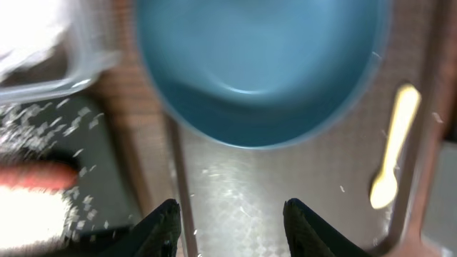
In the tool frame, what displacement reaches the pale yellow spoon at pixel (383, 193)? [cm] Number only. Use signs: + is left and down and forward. (-20.0, 13.6, 16.3)
